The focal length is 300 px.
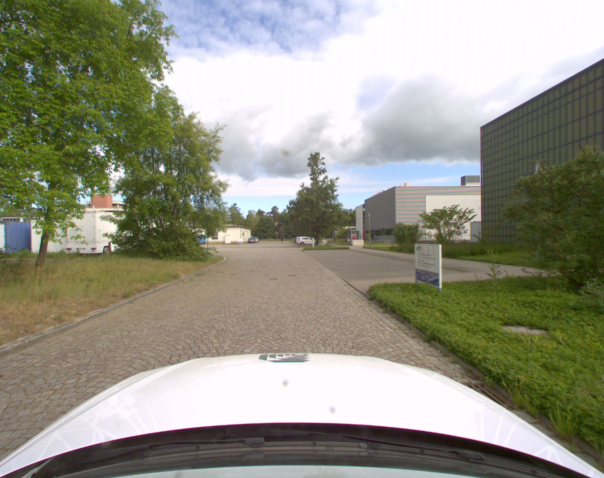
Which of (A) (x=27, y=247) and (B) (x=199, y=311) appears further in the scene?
(A) (x=27, y=247)

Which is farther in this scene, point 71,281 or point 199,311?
point 71,281

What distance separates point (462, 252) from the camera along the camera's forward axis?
1756cm

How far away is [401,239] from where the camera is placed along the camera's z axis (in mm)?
34616

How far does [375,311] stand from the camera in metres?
6.61

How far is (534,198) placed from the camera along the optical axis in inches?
310

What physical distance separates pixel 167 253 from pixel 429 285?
12640 mm

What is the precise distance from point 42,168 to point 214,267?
10651 millimetres

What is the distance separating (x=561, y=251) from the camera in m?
7.49

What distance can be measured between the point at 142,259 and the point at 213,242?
58.3 metres

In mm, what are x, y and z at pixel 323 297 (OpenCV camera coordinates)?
(507, 1512, 7953)

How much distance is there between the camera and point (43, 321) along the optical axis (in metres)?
4.92

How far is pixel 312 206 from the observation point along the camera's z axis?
1708 inches

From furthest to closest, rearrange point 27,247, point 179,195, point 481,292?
point 27,247
point 179,195
point 481,292

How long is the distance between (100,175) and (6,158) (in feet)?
9.51

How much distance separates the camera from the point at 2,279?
25.3 feet

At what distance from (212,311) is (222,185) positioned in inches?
393

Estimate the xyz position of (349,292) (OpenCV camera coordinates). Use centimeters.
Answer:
(134, 153, 887)

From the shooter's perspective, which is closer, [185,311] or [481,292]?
[185,311]

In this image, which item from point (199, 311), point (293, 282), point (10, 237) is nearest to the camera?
point (199, 311)

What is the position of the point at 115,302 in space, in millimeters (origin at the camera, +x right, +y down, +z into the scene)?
(-4457, 1483, 6887)

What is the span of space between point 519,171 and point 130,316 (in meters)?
26.2

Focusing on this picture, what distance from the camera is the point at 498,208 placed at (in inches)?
330
